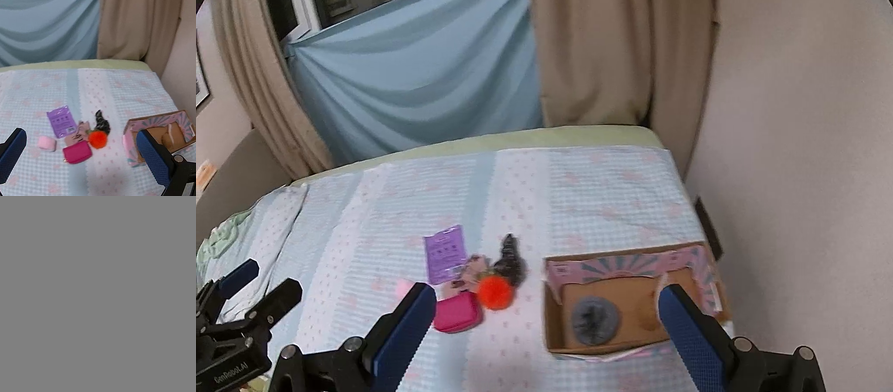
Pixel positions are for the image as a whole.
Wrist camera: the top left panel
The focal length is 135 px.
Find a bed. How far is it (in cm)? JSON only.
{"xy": [42, 188], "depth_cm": 37.7}
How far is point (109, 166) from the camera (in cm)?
44.6
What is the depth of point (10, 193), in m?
0.340
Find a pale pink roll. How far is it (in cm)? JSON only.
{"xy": [47, 143], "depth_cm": 50.4}
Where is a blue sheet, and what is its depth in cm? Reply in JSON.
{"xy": [29, 24], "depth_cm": 80.2}
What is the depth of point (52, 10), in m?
0.767
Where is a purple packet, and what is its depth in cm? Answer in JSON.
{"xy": [61, 121], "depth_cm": 59.6}
